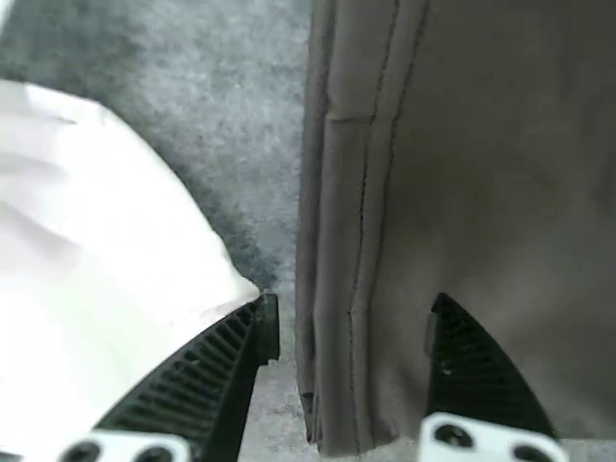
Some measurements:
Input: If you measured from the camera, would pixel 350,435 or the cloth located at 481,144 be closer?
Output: The cloth located at 481,144
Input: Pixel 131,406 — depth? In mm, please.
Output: About 82 mm
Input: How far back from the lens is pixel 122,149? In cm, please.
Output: About 11.2 cm
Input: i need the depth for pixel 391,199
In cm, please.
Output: About 12.3 cm
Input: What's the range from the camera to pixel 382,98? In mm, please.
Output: About 109 mm
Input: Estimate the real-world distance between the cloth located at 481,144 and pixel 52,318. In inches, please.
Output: About 5.5 in
